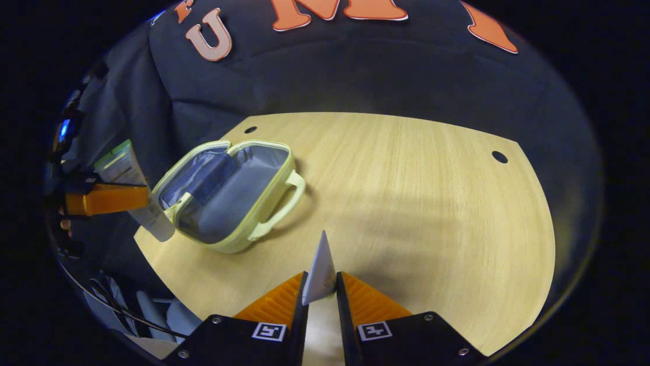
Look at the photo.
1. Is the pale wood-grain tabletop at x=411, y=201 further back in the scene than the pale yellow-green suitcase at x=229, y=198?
nope
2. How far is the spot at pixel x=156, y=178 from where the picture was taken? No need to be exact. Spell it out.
twenty-eight inches
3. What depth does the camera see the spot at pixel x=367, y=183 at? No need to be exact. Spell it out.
fifteen inches
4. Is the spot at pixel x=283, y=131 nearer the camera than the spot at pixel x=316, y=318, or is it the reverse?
the spot at pixel x=316, y=318
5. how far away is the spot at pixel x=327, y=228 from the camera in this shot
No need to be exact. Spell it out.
twelve inches
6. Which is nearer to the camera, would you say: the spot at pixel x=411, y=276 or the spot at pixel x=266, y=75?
the spot at pixel x=411, y=276
